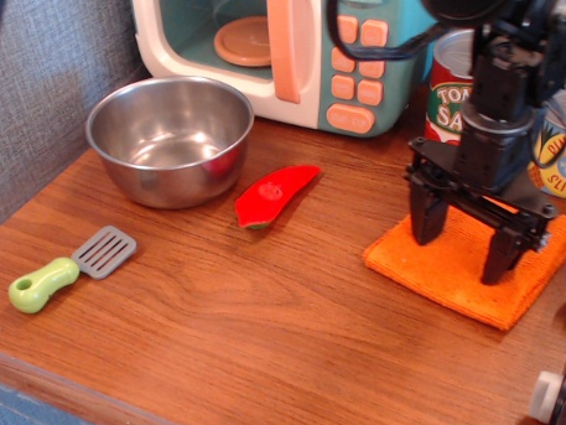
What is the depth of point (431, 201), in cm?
49.1
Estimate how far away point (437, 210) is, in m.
0.51
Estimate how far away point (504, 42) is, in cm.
40.3
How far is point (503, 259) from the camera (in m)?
0.46
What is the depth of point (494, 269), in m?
0.47
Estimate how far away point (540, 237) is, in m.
0.45
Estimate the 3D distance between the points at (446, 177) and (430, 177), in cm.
1.0
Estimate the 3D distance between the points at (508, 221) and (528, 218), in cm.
1.3
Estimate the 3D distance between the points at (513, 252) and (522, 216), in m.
0.02
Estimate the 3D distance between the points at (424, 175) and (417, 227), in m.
0.04
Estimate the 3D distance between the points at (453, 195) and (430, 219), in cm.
3.7
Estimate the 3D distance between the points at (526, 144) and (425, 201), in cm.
7.3
